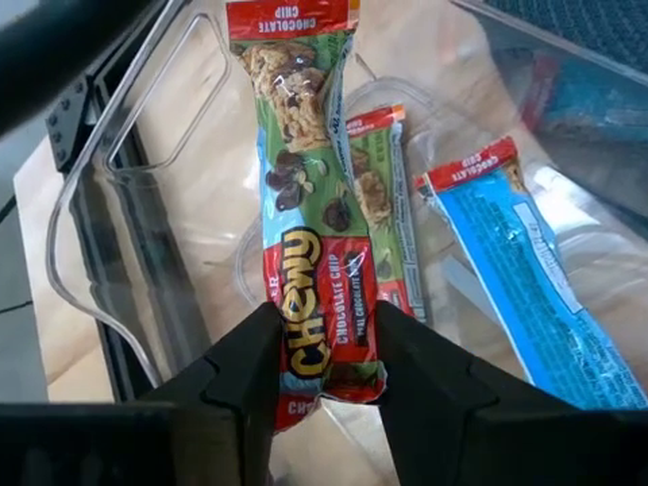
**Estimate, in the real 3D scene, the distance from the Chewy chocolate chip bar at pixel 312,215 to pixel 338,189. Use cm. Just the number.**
0.9

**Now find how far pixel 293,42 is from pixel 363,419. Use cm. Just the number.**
16.5

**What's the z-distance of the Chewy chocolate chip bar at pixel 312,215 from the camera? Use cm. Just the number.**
10.4

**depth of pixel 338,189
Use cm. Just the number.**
10.7

